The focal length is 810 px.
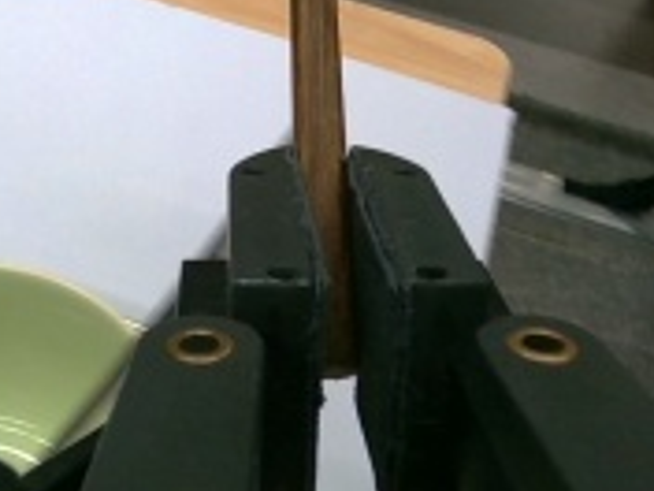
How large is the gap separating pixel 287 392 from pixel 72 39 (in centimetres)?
37.3

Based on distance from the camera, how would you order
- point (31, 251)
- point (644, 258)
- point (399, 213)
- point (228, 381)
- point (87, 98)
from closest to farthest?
point (228, 381) → point (399, 213) → point (31, 251) → point (87, 98) → point (644, 258)

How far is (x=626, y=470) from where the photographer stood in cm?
5.9

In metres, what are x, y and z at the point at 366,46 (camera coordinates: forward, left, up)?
(0.484, -0.023, 0.121)

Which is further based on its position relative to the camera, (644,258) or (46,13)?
(644,258)

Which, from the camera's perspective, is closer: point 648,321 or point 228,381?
point 228,381

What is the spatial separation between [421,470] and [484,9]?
1.759m

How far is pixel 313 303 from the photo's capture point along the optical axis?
80 millimetres

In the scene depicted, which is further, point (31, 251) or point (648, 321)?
point (648, 321)

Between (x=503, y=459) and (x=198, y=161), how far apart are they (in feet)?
1.015

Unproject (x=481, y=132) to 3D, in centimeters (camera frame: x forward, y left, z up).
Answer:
(41.5, -7.7, 5.8)

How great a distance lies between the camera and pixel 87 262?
12.33 inches

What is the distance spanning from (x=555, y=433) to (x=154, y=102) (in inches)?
13.76

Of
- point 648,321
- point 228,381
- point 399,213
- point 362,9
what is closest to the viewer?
point 228,381

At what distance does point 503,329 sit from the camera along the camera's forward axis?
75mm

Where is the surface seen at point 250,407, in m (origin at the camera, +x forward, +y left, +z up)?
(0.064, 0.006, -0.013)

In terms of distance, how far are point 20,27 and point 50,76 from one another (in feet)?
0.152

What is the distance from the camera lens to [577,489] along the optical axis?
0.057m

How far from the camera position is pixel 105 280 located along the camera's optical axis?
0.309 m

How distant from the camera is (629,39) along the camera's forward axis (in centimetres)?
175.2

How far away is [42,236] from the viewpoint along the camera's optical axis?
0.318m

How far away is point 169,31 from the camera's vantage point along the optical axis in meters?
0.428

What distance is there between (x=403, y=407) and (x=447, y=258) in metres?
0.015
